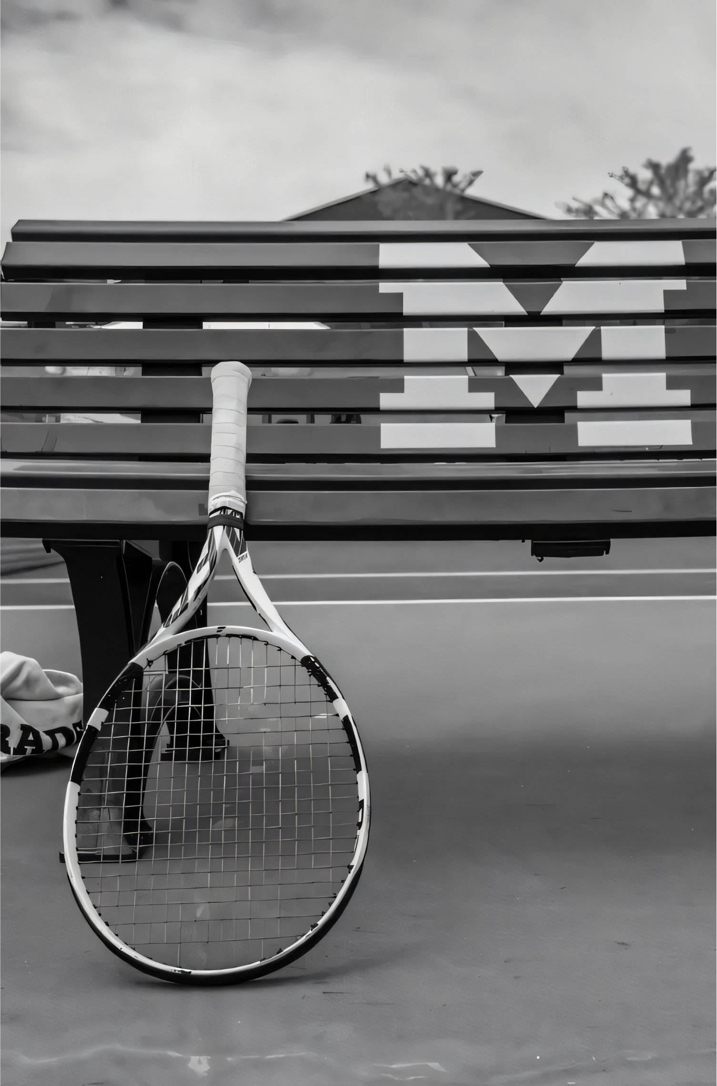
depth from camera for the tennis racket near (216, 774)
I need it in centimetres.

About 140.3 cm from the camera.

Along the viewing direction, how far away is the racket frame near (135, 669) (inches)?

Roughly 46.0 in.

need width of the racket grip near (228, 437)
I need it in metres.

Somewhere near 0.038 m.

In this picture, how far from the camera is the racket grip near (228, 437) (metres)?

1.326 m.

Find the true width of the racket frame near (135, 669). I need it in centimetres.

27.5 cm or so.

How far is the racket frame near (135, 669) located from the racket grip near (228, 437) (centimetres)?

29.8 cm or so.

